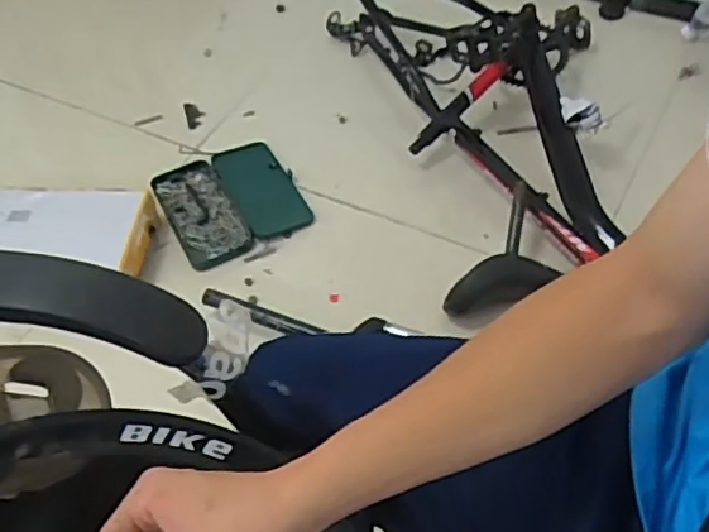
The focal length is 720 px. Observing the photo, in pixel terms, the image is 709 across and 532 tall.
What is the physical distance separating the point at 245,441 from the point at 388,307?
2.393 ft

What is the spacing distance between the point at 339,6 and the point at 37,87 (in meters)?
0.704

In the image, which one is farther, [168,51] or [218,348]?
[168,51]

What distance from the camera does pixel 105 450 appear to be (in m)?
0.479

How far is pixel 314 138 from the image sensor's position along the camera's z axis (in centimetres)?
146.9

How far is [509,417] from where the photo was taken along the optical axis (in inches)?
15.83

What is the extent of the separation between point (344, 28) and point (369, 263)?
2.169 feet

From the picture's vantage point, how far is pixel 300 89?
5.156ft

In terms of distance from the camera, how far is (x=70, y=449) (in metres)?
0.468

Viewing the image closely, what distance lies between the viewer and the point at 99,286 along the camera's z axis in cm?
44.2

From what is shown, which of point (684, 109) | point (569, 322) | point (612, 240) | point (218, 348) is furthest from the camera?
point (684, 109)

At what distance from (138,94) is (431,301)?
0.793m

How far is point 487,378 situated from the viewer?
0.396m

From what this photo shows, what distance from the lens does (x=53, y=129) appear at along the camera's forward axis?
162.1 centimetres

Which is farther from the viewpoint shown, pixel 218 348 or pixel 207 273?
pixel 207 273

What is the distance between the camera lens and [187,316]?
463mm

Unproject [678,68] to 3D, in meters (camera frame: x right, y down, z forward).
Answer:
(0.689, -0.418, 1.572)

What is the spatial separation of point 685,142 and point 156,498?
4.191ft

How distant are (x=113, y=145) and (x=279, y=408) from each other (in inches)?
44.42

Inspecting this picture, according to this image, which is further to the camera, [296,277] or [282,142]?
[282,142]

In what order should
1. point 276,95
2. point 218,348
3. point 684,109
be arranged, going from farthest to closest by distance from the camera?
point 276,95 > point 684,109 > point 218,348

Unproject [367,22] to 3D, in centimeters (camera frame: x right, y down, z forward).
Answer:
(2.6, -52.2, 158.9)

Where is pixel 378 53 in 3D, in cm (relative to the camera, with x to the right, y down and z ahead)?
(5.0, -45.0, 156.7)
